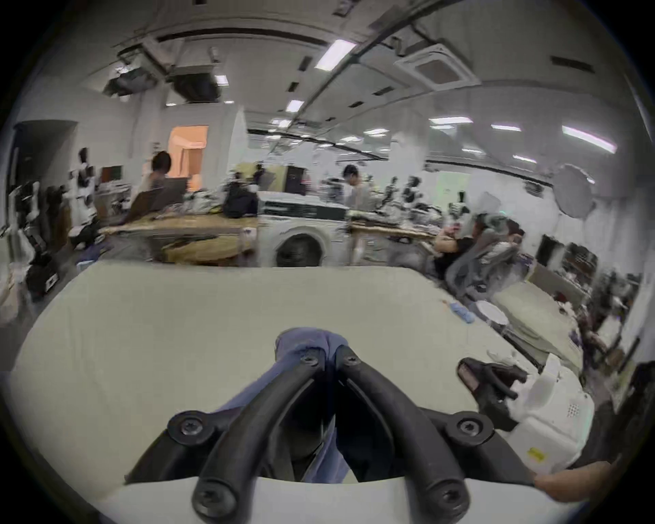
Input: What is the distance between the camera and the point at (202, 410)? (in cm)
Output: 26.4 centimeters
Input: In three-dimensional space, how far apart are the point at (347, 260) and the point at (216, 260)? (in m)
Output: 0.964 meters
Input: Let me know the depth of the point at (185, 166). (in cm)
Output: 446.1 centimeters
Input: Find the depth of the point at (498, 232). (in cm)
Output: 101.4 centimeters
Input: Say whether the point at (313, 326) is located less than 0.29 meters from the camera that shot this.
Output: nope
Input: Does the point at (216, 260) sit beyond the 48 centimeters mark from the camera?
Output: yep
